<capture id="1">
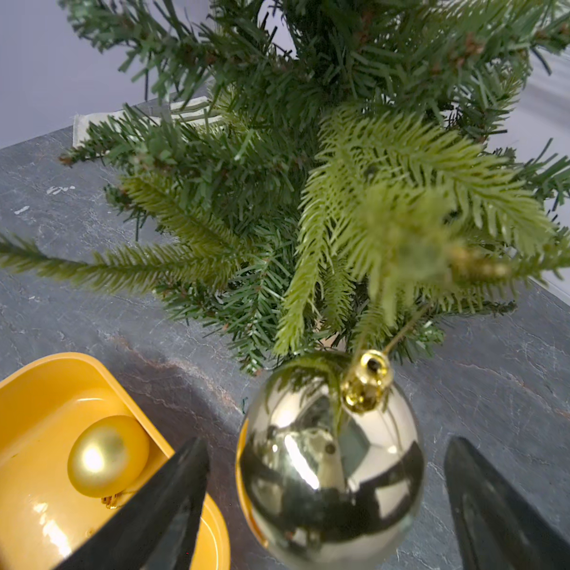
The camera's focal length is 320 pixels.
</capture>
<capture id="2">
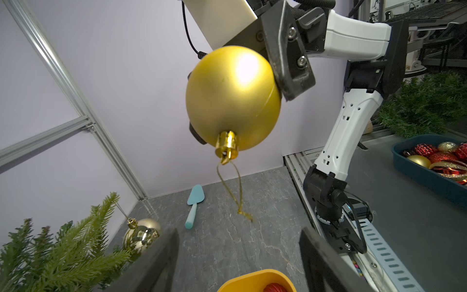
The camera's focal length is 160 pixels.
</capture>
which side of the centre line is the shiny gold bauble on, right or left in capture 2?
left
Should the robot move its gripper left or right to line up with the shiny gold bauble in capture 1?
left
